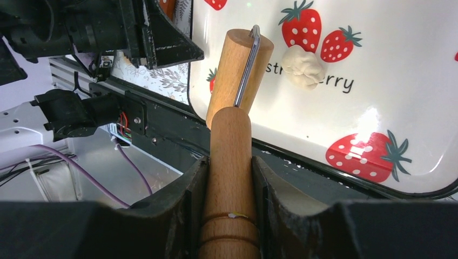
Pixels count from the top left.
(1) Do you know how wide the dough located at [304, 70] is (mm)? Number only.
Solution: 51
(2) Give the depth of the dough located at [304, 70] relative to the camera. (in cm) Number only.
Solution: 26
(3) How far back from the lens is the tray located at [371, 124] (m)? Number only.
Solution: 0.26
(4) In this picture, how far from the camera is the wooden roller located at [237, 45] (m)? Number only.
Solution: 0.17
